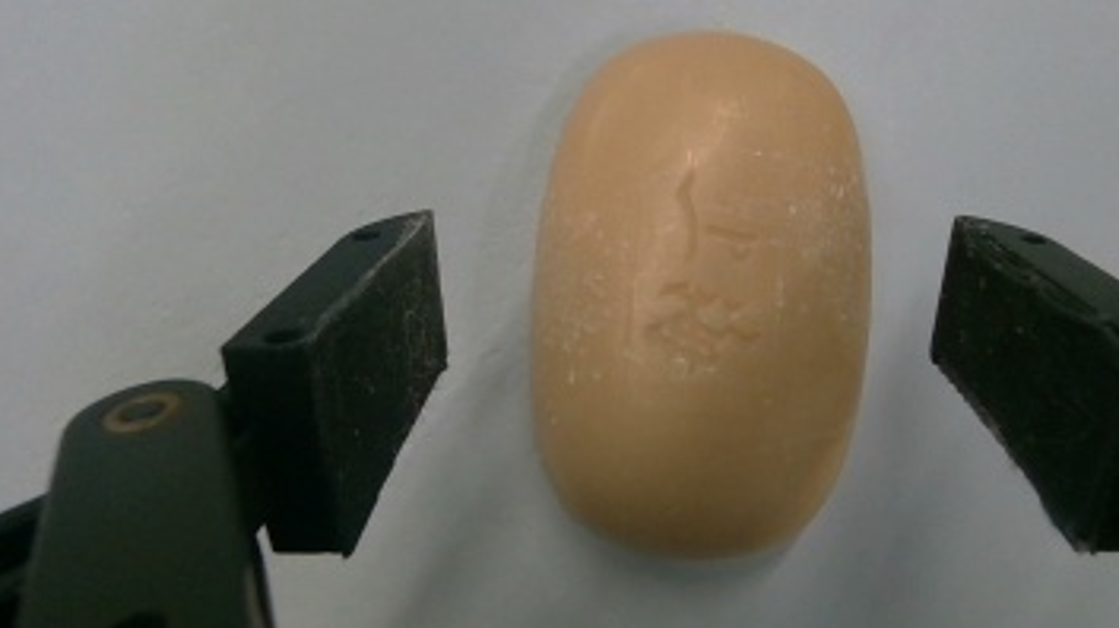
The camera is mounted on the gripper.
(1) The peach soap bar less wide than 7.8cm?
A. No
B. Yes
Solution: B
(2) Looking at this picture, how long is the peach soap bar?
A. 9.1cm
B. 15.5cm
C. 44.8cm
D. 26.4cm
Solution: A
